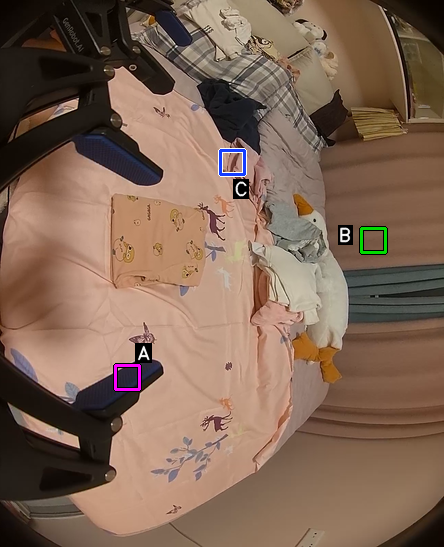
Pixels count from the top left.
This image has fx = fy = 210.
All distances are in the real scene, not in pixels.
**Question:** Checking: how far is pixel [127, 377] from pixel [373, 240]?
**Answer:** 1.54 m

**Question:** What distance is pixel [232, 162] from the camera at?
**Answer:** 0.65 m

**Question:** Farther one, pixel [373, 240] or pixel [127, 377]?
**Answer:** pixel [373, 240]

